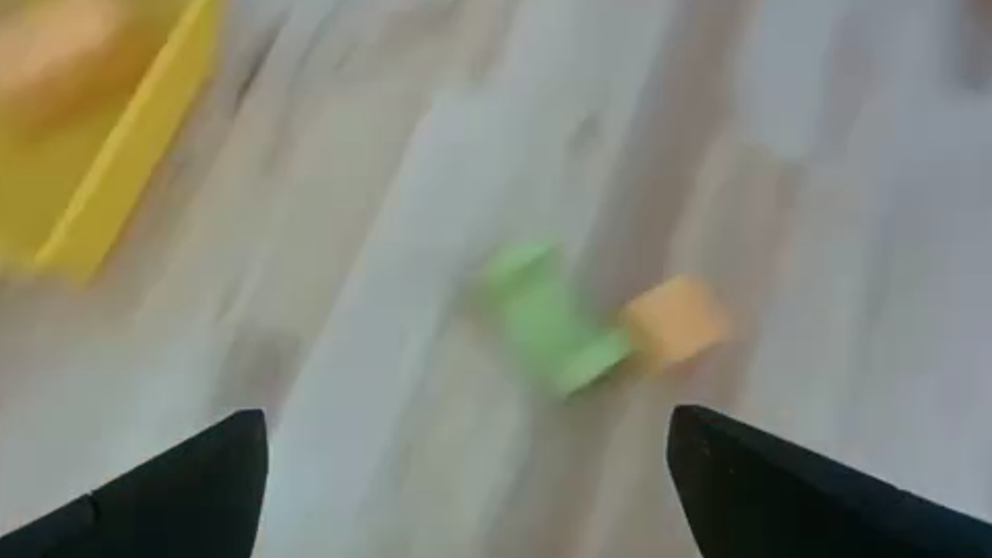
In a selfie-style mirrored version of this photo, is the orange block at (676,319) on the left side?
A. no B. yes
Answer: B.
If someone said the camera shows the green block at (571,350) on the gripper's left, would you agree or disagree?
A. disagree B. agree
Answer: A.
